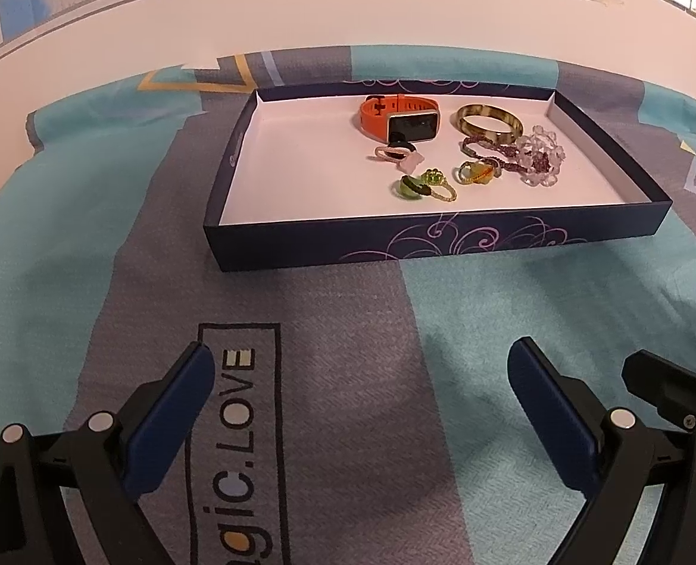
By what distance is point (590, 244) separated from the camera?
7.68 inches

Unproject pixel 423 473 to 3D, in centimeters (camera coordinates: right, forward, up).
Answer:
(2.7, 12.4, -7.3)

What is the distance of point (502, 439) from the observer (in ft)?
0.424

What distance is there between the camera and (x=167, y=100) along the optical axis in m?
0.336

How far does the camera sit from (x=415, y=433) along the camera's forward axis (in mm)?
135

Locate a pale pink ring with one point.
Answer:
(400, 154)

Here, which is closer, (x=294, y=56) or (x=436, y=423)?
(x=436, y=423)

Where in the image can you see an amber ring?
(478, 170)

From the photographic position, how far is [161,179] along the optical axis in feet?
0.810

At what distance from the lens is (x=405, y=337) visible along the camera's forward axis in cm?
16.4

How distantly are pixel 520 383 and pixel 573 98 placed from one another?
0.435 metres

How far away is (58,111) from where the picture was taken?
315 mm

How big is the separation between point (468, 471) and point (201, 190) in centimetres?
23.1

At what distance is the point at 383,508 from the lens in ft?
0.380

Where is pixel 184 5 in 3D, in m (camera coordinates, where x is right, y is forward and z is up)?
(-0.181, 0.277, 0.288)

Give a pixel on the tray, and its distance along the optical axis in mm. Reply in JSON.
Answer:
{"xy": [435, 246], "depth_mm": 186}

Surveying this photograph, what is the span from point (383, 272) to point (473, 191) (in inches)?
3.68

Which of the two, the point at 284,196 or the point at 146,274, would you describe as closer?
the point at 146,274

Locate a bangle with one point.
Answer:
(489,122)

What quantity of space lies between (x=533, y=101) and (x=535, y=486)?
0.337m

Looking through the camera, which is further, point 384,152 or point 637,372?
point 384,152

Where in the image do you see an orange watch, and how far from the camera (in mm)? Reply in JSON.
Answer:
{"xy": [400, 117], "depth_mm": 247}

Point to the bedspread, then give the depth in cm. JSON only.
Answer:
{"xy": [60, 235], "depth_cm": 21.0}
